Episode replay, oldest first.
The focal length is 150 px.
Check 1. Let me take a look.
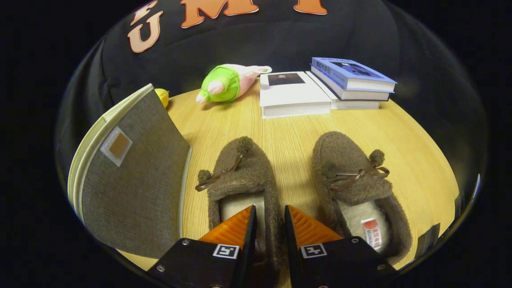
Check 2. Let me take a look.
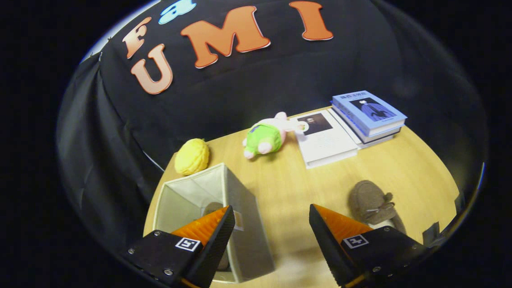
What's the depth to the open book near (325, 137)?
17.1in from the camera.

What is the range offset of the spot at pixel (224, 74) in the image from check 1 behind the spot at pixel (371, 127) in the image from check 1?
Depth difference is 3.6in.

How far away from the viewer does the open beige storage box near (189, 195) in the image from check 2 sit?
I'd say 13.8in.

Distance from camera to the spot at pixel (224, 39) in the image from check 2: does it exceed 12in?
Yep.

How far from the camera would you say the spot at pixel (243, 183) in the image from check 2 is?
The spot at pixel (243, 183) in the image from check 2 sits about 17.7in away.

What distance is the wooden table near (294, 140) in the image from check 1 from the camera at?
About 10.3in from the camera.

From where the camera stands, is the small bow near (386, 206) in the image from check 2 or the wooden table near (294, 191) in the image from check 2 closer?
The nearer one is the small bow.

